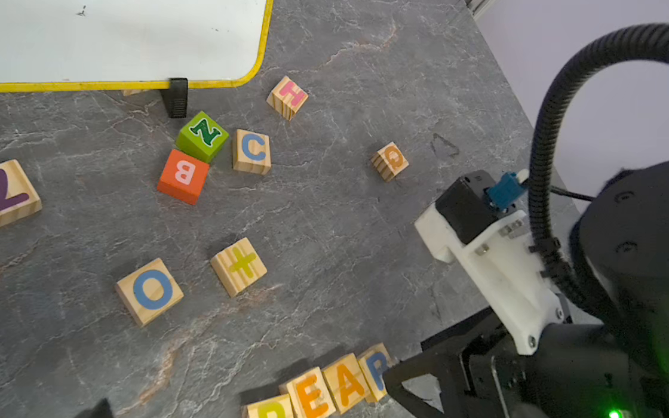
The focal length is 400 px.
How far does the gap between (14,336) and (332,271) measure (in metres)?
0.23

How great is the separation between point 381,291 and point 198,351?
0.17 metres

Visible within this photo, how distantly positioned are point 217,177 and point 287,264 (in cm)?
8.9

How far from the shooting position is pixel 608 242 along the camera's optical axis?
0.461 ft

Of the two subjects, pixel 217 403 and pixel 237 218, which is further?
pixel 237 218

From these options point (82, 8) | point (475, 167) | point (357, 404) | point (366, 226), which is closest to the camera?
point (82, 8)

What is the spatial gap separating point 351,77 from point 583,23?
0.43 metres

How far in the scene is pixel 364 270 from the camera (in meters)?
0.37

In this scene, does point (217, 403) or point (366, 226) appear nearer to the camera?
point (217, 403)

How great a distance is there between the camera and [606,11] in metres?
0.65

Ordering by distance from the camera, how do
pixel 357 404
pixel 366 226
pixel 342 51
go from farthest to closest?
1. pixel 342 51
2. pixel 366 226
3. pixel 357 404

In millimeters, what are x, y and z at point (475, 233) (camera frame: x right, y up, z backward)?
(76, -12, -230)

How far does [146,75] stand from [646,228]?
12.03 inches

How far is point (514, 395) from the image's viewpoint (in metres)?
0.20

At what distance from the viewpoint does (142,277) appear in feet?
0.82

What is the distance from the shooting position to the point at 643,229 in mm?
136

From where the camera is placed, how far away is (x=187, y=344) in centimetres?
26.4

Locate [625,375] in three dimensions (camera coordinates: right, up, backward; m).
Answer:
(0.114, -0.062, -0.172)

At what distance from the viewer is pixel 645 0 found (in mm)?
614

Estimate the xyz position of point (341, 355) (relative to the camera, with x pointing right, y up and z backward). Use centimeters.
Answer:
(0.4, -10.9, -32.5)

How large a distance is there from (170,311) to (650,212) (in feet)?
0.84

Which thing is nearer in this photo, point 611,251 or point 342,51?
point 611,251

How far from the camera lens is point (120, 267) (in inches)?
10.19
